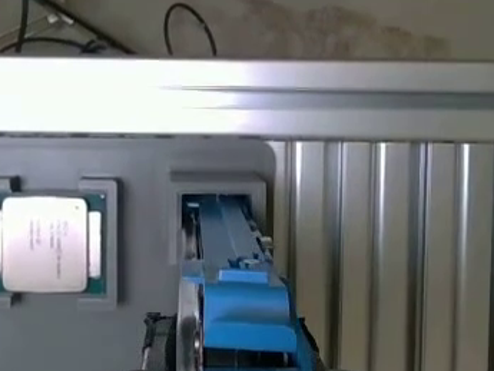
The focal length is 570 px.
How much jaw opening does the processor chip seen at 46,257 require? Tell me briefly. 3.9cm
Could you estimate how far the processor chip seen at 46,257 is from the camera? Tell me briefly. 24.7cm.
